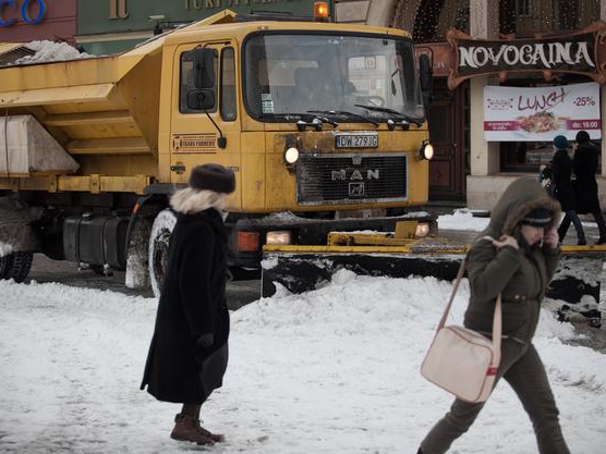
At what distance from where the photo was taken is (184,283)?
270 inches

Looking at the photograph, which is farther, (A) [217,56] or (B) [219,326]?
(A) [217,56]

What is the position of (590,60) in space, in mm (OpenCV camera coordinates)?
(4954, -2877, 22592)

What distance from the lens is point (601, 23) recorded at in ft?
73.5

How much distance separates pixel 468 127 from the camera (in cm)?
2597

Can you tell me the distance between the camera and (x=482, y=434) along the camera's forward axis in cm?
730

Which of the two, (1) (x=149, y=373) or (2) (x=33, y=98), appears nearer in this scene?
(1) (x=149, y=373)

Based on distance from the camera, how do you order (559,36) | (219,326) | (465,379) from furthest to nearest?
1. (559,36)
2. (219,326)
3. (465,379)

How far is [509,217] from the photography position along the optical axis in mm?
5912

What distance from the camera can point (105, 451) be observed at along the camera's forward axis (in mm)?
7013

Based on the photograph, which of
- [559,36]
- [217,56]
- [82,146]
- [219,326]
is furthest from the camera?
[559,36]

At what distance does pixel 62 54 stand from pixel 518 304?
402 inches

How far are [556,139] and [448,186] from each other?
344 inches

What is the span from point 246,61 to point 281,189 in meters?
1.22

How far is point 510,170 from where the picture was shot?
25352 millimetres

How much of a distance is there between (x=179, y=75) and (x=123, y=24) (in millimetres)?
18486

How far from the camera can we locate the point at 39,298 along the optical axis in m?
13.5

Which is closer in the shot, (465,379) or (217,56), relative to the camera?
(465,379)

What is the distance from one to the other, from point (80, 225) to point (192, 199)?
25.2 feet

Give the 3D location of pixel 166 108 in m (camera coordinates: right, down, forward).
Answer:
(-1.33, -1.16, 12.73)

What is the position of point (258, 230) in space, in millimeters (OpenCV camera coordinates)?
(-403, 30, 11951)

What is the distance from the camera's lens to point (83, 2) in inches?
1245

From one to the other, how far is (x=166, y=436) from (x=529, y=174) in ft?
60.2
